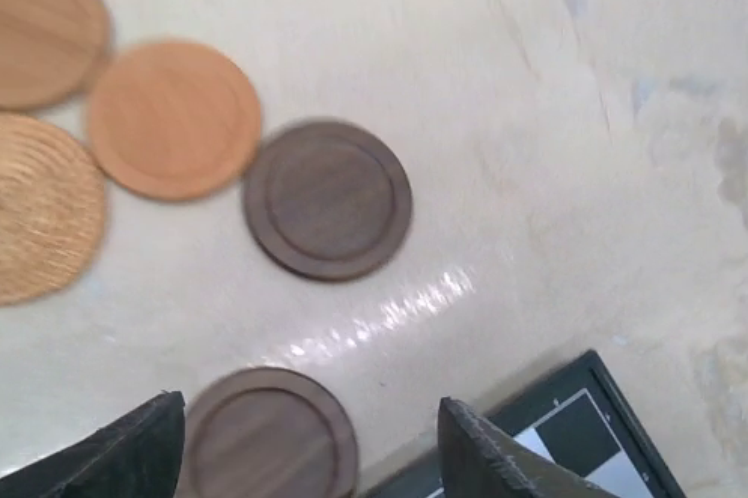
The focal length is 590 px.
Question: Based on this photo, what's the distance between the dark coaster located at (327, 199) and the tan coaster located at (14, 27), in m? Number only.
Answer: 0.18

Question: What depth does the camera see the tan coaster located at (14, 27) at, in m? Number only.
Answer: 0.30

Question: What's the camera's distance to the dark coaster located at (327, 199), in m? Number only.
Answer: 0.31

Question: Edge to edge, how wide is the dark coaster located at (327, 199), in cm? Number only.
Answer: 9

